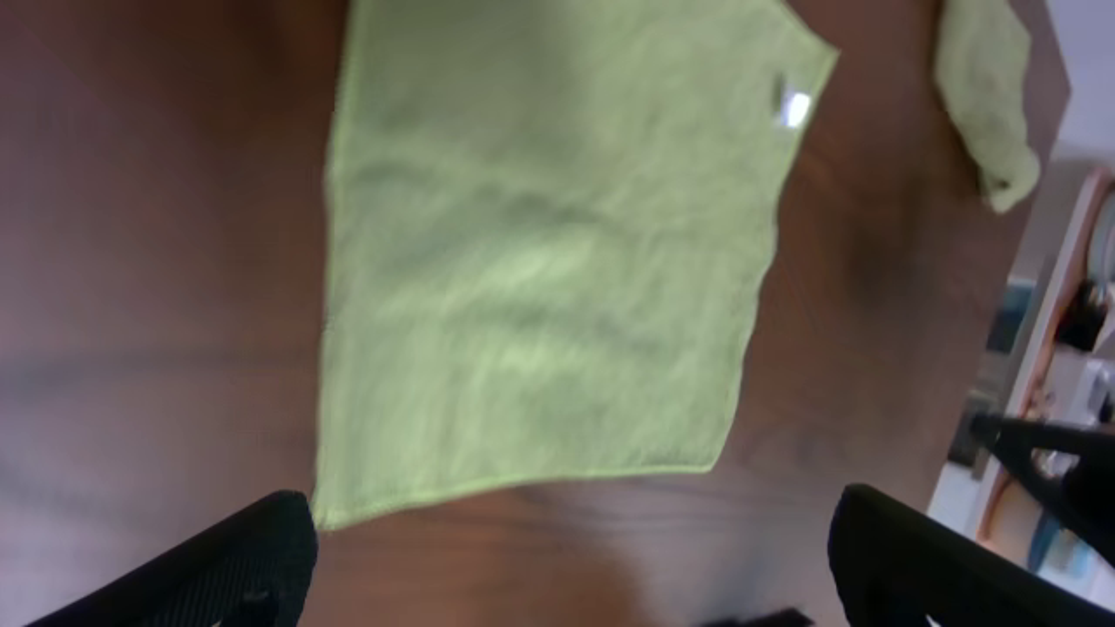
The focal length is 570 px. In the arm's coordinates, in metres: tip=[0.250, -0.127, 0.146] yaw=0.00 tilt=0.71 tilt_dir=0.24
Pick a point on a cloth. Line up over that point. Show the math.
Cloth: at (563, 148)
Where the gripper would land: (287, 304)
Error right in the image ≈ 0.132 m
Error up in the image ≈ 0.056 m
Image right, in the arm's axes = (cos(yaw), sin(yaw)) = (cos(0.00), sin(0.00)) = (1.000, 0.000)
Image up, in the arm's axes = (-sin(yaw), cos(yaw)) = (0.000, 1.000)
Move = error right × image right + error up × image up = 0.132 × (1.000, 0.000) + 0.056 × (0.000, 1.000) = (0.132, 0.056) m
Goal = tip + move = (0.250, -0.127) + (0.132, 0.056) = (0.382, -0.071) m
Length of the move = √(0.132² + 0.056²) = 0.143 m
Already lined up (within 0.02 m)? 0.143 ≥ 0.02, so no
